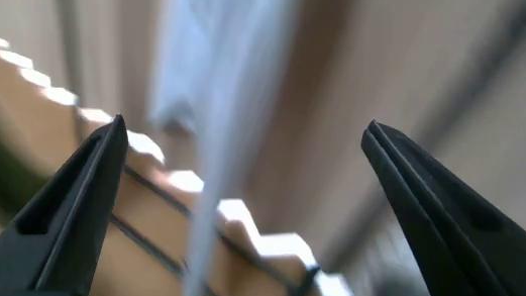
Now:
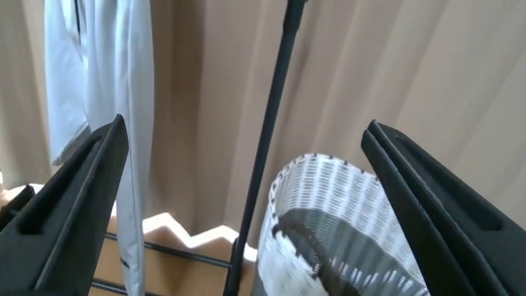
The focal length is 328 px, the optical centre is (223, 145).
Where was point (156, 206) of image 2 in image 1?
[235, 192]
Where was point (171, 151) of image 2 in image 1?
[266, 143]
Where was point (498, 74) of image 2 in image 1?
out of view
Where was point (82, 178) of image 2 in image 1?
on the gripper
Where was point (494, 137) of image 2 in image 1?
out of view
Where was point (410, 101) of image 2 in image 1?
out of view
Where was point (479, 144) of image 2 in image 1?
out of view
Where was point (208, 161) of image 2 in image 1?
[304, 167]
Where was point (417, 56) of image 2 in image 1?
out of view
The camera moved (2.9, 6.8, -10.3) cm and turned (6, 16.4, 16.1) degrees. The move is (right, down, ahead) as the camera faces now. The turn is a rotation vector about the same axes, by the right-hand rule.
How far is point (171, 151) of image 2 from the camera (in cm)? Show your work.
Same point in image 1: (266, 143)
Lens distortion: small
With the camera's turn undone = (266, 143) rotated by (-6, -16.4, -16.1) degrees = (175, 179)
Shift in y = 179 - 151 = 28 px
Pixels from centre = 179 - 145 = 34 px
Depth = (focal length × move down - pixels from centre × move ahead) / shift = (328 × 6.8 - 34 × (-10.3)) / 28 = (2230.4 - (-350.2)) / 28 = 2580.6 / 28 = 92.2 cm
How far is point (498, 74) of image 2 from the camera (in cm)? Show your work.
Same point in image 1: out of view, so can't triangulate
Estimated depth ≈ 64.6 cm
